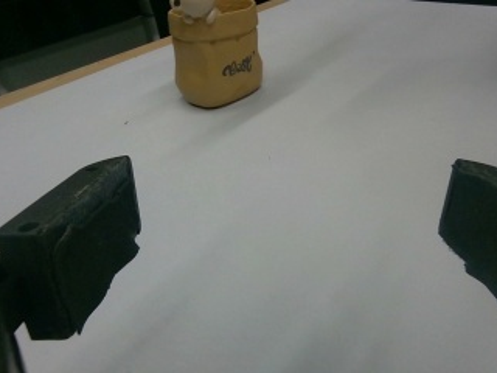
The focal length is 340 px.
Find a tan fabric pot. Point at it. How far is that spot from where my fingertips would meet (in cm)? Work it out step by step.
Where the fingertips would meet: pixel (295, 192), depth ≈ 11.2 cm
Tan fabric pot: pixel (218, 73), depth ≈ 29.2 cm
Forward = object depth - fingertip depth = 29.2 - 11.2 = 18.0 cm
Right of the fingertips ≈ -5.1 cm
Down from the fingertips ≈ -10.0 cm
Straight-line distance = √(forward² + right² + down²) = √(18.0² + (-5.1)² + (-10.0)²) = 21.2 cm
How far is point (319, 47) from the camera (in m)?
0.421
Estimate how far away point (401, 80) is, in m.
0.335
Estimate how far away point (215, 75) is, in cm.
29.2
